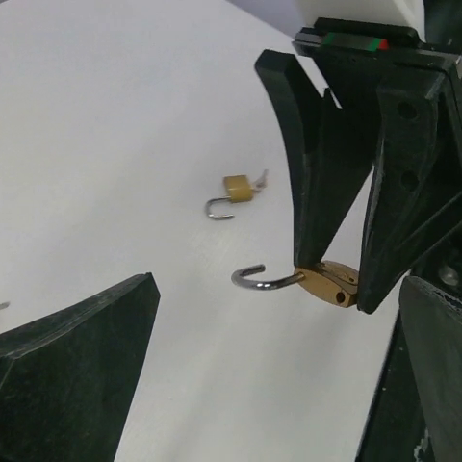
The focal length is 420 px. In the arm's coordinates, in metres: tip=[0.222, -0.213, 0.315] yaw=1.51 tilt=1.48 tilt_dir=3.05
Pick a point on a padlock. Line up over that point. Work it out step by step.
Padlock: at (327, 281)
Going straight down, the gripper lands at: (188, 423)
Gap right in the picture ≈ 0.041 m
Gap up in the picture ≈ 0.033 m
Picture right, in the arm's axes = (cos(yaw), sin(yaw)) = (cos(1.51), sin(1.51)) = (0.061, 0.998)
Picture up, in the arm's axes = (-sin(yaw), cos(yaw)) = (-0.998, 0.061)
Move = gap right · picture right + gap up · picture up = 0.041 · (0.061, 0.998) + 0.033 · (-0.998, 0.061) = (-0.030, 0.043) m
Goal = tip + move = (0.222, -0.213) + (-0.030, 0.043) = (0.192, -0.170) m
Distance to move = √((-0.030)² + 0.043²) = 0.052 m
Lined up before moving (within 0.02 m)? 0.052 ≥ 0.02, so no
